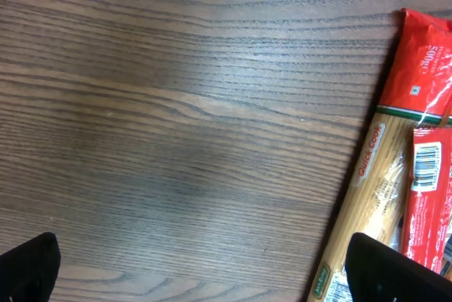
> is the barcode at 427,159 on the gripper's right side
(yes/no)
Yes.
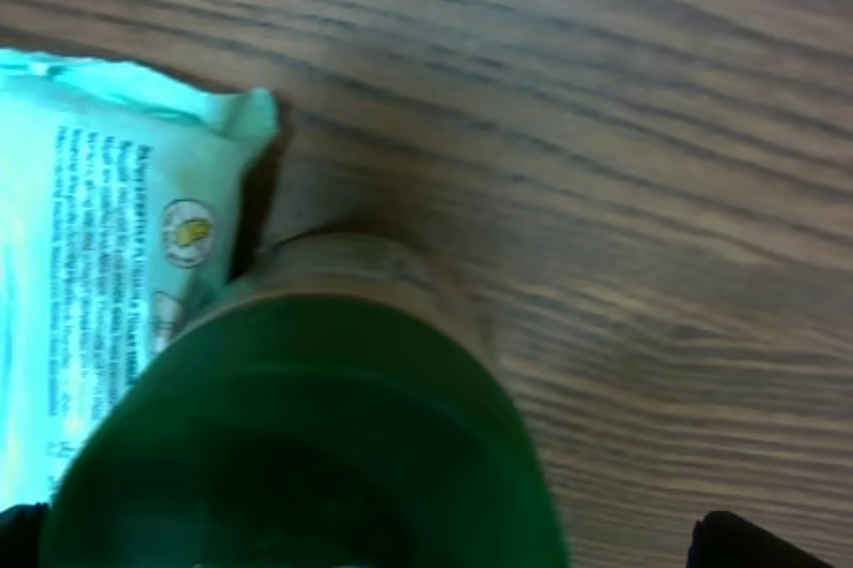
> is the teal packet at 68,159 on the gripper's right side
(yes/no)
No.
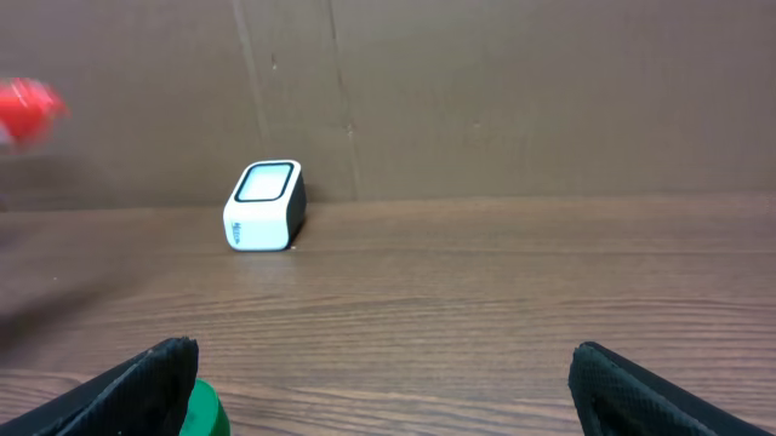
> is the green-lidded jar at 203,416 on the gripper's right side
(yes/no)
No.
